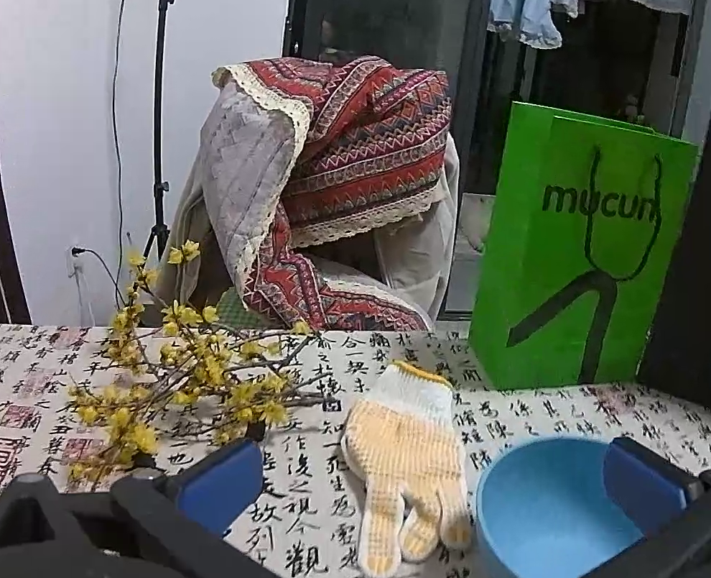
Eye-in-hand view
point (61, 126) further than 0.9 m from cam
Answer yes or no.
Yes.
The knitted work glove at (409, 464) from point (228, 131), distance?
0.734 m.
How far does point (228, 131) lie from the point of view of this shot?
0.931 m.
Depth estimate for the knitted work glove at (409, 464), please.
0.394 m.
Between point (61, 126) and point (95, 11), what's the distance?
0.402 m.
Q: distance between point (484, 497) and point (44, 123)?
1.431 m.
